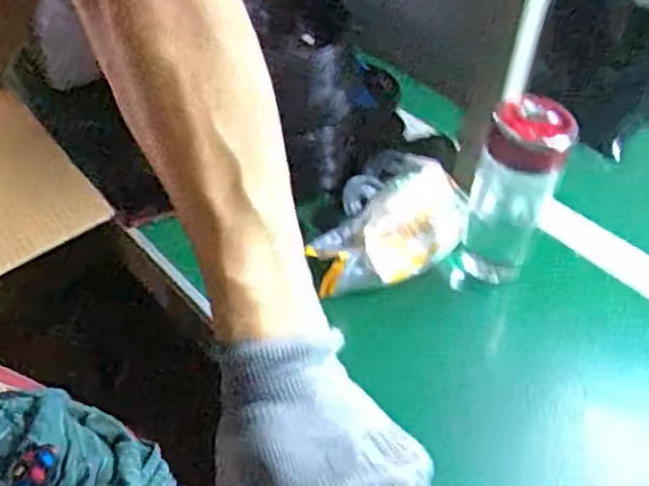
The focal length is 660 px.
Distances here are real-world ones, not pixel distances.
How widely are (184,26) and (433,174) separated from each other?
0.46 meters

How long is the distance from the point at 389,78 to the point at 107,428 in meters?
0.53

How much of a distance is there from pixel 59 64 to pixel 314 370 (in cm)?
67.4

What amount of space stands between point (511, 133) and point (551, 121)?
3.3cm

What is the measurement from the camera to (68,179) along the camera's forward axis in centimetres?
69.7

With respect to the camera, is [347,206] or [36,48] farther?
[36,48]

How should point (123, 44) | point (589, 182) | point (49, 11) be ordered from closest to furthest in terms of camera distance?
point (123, 44), point (49, 11), point (589, 182)

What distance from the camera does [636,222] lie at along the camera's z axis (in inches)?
35.58

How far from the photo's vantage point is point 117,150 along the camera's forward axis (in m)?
0.91

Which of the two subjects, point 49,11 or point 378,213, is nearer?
point 378,213

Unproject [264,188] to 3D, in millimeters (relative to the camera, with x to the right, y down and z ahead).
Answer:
(-26, -24, 290)

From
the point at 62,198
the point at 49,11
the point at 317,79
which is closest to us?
the point at 317,79

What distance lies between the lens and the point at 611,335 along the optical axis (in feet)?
2.02

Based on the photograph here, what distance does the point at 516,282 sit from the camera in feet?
2.11

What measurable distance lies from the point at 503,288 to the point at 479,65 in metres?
0.30

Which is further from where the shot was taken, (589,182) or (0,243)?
(589,182)

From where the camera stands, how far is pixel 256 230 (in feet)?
0.93

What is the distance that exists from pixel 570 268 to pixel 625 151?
30.5 cm

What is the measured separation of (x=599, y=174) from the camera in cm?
88.4

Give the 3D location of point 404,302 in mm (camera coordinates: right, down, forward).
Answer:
(79, 59, 650)

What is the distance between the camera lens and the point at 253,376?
0.29 meters

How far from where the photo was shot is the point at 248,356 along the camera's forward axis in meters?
0.29

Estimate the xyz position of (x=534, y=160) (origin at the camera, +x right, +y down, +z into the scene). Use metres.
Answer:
(0.178, -0.070, 0.559)
